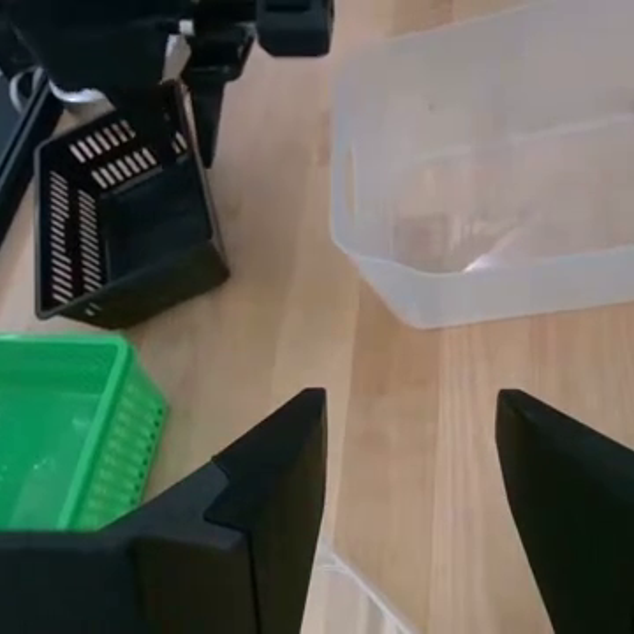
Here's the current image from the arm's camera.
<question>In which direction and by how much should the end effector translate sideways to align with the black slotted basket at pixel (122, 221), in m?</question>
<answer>0.190 left</answer>
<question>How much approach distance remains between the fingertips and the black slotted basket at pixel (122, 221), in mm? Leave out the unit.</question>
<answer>323</answer>
